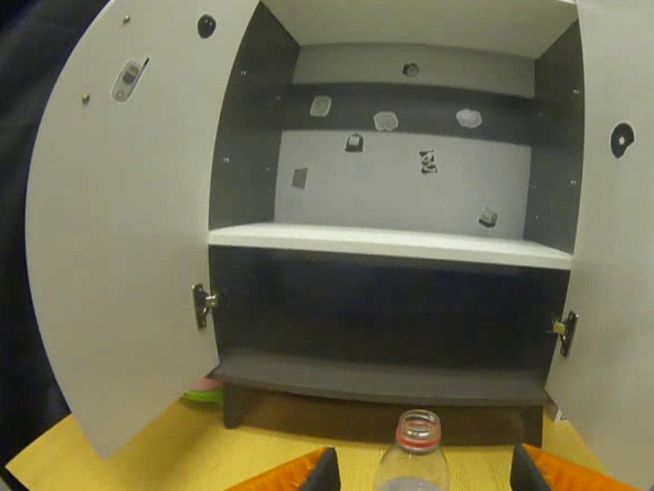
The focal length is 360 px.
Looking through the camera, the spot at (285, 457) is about 40.0 cm away.
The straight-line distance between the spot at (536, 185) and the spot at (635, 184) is 33.9 cm.
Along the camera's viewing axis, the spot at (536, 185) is 54.6 cm out.
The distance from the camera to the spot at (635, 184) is 22.6 cm.
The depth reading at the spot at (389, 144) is 65.5 cm.
